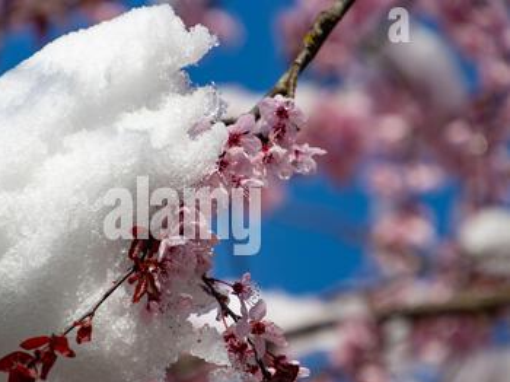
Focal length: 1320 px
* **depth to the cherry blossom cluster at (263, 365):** 0.672 m
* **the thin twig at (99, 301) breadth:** 0.002 m
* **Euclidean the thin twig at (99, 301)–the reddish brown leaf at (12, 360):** 0.051 m
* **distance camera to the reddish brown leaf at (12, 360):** 0.641 m
